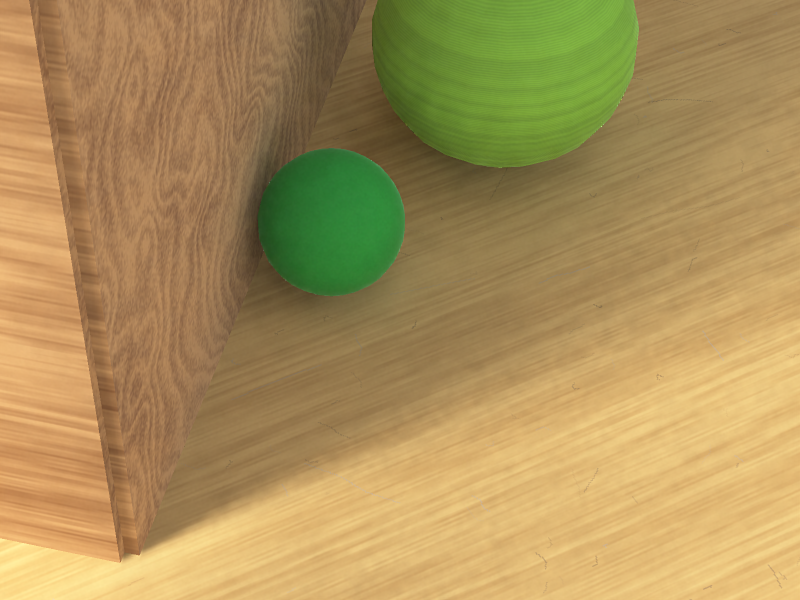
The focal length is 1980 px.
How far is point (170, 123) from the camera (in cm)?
47.8
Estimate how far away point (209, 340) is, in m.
0.552
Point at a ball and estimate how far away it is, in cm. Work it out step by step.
Pixel: (331, 222)
Opposite edges: (331, 148), (331, 295)
Apparent size = 295 - 148 = 147 px
Actual size ≈ 4.2 cm
Depth = focal length · actual size / apparent size = 1980 · 4.2 / 147 = 56.6 cm
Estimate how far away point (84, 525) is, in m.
0.509
